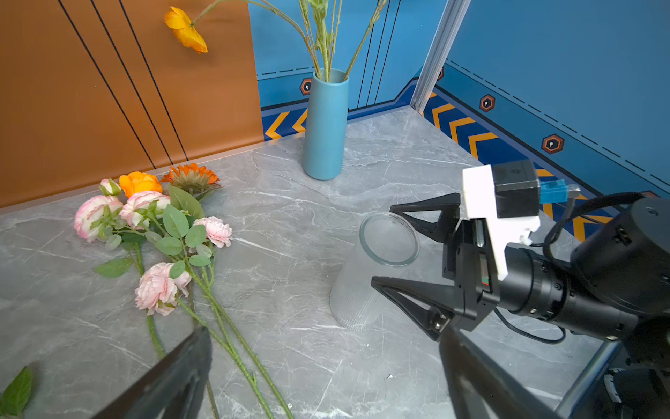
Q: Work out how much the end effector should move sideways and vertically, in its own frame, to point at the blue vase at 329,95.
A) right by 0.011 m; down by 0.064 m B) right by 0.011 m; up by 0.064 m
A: B) right by 0.011 m; up by 0.064 m
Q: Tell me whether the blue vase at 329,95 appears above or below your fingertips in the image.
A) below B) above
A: B) above
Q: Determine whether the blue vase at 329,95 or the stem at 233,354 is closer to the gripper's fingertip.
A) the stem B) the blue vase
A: A) the stem
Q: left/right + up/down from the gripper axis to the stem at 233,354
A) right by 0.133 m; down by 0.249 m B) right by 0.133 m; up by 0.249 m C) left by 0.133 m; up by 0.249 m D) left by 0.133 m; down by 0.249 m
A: D) left by 0.133 m; down by 0.249 m
